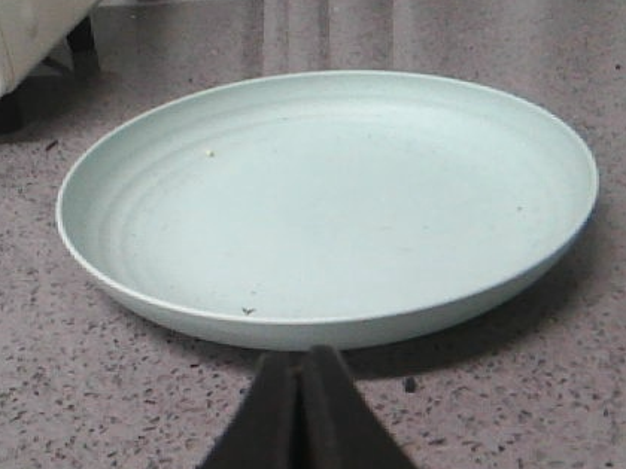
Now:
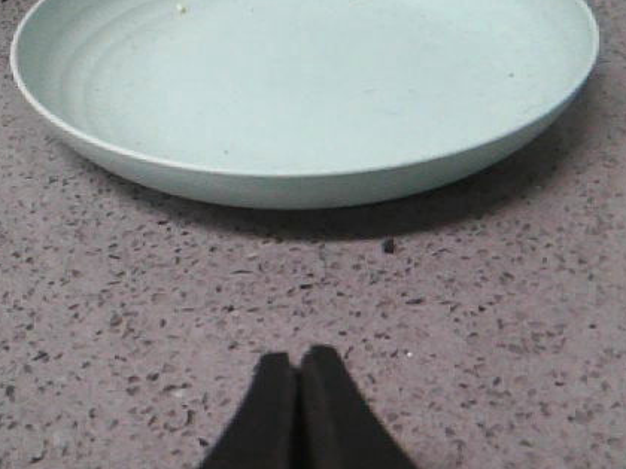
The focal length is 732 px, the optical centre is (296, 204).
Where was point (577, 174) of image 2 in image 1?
[588, 307]
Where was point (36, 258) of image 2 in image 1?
[77, 405]
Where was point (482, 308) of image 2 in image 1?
[502, 448]
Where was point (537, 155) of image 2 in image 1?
[548, 288]
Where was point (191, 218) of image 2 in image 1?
[221, 360]
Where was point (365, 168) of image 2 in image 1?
[383, 314]
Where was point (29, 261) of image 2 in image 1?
[70, 408]
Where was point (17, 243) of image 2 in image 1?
[59, 390]
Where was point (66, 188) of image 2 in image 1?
[104, 333]
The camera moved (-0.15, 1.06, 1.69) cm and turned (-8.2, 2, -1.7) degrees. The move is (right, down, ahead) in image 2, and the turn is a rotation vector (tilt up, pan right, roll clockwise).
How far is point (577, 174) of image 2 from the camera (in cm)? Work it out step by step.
Same point in image 1: (588, 307)
Lens distortion: small
With the camera's turn undone = (588, 307) rotated by (8.2, -2, 1.7) degrees = (554, 209)
Parallax in y = 209 − 174 = 35 px
Pixels from centre = 209 − 204 = 5 px
Depth = (focal length × move down − pixels from centre × move ahead) / parallax = (732 × 1.06 − 5 × 1.69) / 35 = (775.92 − 8.45) / 35 = 767.47 / 35 = 21.9 cm
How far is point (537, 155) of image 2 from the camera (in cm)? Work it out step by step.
Same point in image 1: (548, 288)
Lens distortion: small
With the camera's turn undone = (548, 288) rotated by (8.2, -2, 1.7) degrees = (517, 189)
Parallax in y = 189 − 155 = 34 px
Pixels from centre = 189 − 204 = -15 px
Depth = (focal length × move down − pixels from centre × move ahead) / parallax = (732 × 1.06 − (-15) × 1.69) / 34 = (775.92 − (-25.35)) / 34 = 801.27 / 34 = 23.6 cm
